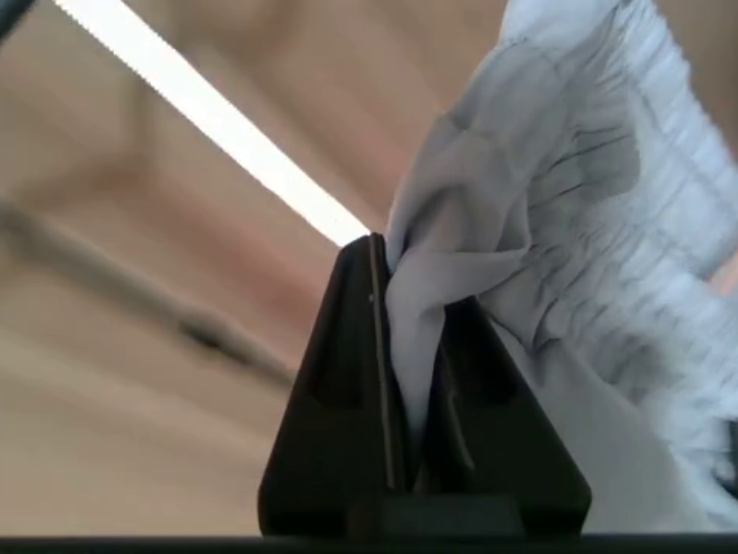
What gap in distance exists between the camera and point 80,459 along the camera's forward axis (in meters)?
0.811

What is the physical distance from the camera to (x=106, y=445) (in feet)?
2.694

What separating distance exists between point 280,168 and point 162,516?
799mm

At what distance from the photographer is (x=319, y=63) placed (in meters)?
0.565

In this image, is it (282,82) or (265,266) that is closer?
(282,82)

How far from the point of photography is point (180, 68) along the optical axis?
0.493 meters

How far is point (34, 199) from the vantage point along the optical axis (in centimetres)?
53.9

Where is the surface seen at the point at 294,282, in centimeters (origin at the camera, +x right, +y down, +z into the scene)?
(-11.6, 0.7, 77.6)

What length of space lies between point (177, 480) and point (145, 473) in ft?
0.238

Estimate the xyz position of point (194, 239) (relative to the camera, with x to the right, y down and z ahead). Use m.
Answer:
(-0.235, -0.051, 0.669)

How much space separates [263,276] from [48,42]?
395mm

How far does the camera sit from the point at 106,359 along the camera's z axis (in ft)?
2.285

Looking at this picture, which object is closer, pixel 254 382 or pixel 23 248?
pixel 23 248

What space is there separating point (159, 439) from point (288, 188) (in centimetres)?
53.7

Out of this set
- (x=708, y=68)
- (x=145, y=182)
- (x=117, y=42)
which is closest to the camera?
(x=117, y=42)

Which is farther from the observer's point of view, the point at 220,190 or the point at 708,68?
the point at 708,68

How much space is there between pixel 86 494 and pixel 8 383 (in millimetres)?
307

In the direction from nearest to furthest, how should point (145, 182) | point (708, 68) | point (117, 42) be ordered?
point (117, 42), point (145, 182), point (708, 68)

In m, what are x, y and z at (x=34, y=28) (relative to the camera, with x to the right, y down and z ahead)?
(-0.302, -0.224, 0.440)

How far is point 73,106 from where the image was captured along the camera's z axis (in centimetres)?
50.9

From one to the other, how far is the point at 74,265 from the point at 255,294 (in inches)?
9.70

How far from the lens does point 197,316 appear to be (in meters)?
0.723

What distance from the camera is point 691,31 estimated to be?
0.727 meters
